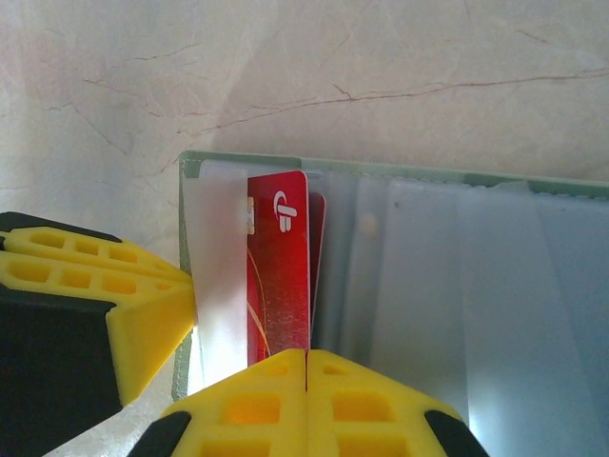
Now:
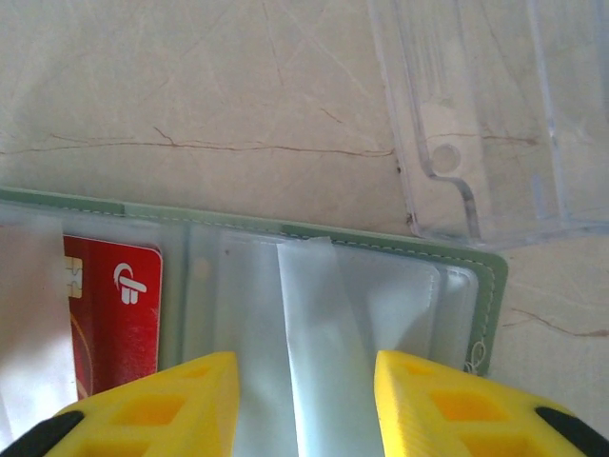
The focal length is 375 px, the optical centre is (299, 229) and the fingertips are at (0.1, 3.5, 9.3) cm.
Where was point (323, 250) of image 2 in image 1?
[516, 198]
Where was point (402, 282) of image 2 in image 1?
out of view
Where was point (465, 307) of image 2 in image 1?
out of view
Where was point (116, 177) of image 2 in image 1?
[299, 137]
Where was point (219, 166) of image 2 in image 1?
[395, 114]
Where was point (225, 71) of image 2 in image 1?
[405, 14]
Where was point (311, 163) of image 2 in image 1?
[503, 97]
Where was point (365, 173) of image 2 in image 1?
[581, 100]
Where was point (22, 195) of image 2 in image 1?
[226, 156]
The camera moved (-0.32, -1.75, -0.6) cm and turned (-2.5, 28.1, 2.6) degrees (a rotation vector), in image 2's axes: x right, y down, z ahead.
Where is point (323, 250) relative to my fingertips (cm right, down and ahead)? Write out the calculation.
Same point in image 1: (516, 198)
Lens distortion: small
Without the rotation = (516, 198) rotated by (2.5, -28.1, -2.6) degrees = (311, 182)
Parallax in y = 182 − 250 = -68 px
Pixels from centre = 182 − 229 = -47 px
Depth = (focal length × move down − pixels from centre × move ahead) ÷ parallax = (375 × (-1.75) − (-47) × (-0.6)) ÷ (-68) = (-656.25 − 28.2) ÷ (-68) = -684.45 ÷ (-68) = 10.1 cm
Right of the camera = (x − centre x) × depth ÷ focal length = (323 − 299) × 10.1 ÷ 375 = 0.6 cm
Down from the camera = (y − centre y) × depth ÷ focal length = (250 − 229) × 10.1 ÷ 375 = 0.6 cm
From the fingertips = (right, down, depth) − fingertips = (0.6, 0.6, 10.1) − (0.1, 3.5, 9.3) = (0.5, -2.9, 0.8) cm
Between the fingers? no
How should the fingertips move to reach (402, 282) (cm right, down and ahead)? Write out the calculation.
Same point in image 1: out of view, so can't triangulate
Depth by eye ≈ 9.7 cm
Right of the camera = (x − centre x) × depth ÷ focal length = (402 − 299) × 9.7 ÷ 375 = 2.7 cm
Down from the camera = (y − centre y) × depth ÷ focal length = (282 − 229) × 9.7 ÷ 375 = 1.4 cm
From the fingertips = (right, down, depth) − fingertips = (2.7, 1.4, 9.7) − (0.1, 3.5, 9.3) = (2.6, -2.1, 0.4) cm
Between the fingers? maybe
